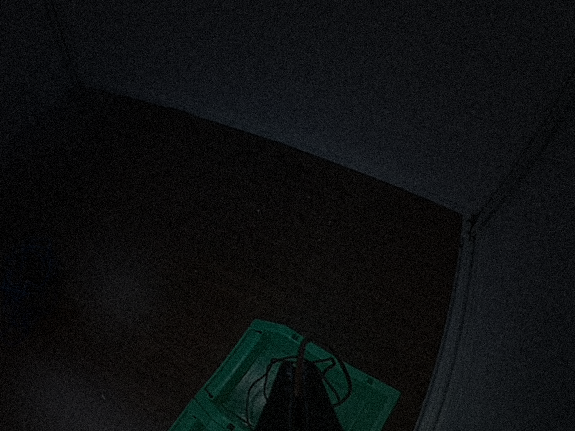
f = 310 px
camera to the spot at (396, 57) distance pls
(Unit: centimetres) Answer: 38.7
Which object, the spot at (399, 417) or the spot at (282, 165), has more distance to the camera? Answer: spot at (282, 165)
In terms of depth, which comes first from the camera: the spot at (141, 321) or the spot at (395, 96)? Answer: spot at (141, 321)
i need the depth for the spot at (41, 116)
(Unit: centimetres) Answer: 64.2
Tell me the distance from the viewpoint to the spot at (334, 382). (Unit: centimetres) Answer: 30.8
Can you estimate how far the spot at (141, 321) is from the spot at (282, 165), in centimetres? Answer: 34.7
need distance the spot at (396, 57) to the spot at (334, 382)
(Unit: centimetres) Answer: 43.9
